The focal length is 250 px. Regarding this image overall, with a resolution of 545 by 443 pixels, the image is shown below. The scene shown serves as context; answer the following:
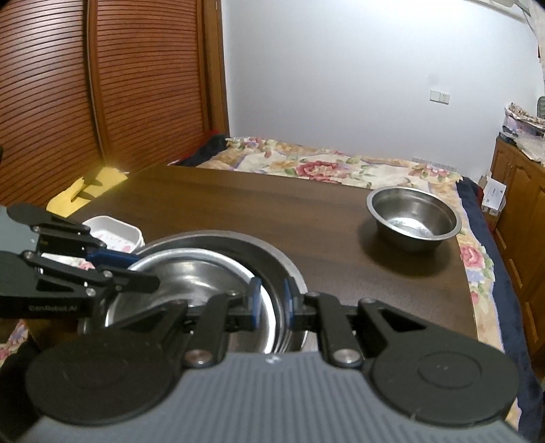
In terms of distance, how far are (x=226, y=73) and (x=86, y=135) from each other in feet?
6.008

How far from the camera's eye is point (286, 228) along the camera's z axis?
0.336 meters

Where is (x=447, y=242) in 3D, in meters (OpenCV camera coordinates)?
(0.238, 0.026, 0.287)

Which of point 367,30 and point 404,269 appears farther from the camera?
point 367,30

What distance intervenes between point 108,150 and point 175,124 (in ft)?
1.435

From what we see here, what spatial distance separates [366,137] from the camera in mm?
1969

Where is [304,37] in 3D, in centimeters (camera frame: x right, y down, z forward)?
(25.7, -158.1, 170.4)

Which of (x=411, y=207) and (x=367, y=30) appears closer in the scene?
(x=411, y=207)

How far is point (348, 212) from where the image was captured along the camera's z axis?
36.0cm

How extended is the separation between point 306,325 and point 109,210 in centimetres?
45.6

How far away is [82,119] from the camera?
718 mm

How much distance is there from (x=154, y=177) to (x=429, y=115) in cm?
204.3

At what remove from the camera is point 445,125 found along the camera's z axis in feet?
5.270

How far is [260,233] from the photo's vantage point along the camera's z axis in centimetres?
32.8

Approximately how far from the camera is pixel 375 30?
4.732ft

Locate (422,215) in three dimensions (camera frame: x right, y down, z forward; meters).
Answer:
(0.212, -0.011, 0.316)

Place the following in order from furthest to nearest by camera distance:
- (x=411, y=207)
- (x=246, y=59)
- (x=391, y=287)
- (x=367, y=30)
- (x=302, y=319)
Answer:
(x=246, y=59) > (x=367, y=30) > (x=411, y=207) > (x=391, y=287) > (x=302, y=319)

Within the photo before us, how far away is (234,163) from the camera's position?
1.280 m

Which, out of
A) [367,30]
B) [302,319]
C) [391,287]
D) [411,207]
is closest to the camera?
[302,319]

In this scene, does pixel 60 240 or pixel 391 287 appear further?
pixel 391 287

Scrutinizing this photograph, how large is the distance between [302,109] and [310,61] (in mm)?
449

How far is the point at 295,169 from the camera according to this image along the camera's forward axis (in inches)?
48.70

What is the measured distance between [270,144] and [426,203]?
4.265 feet
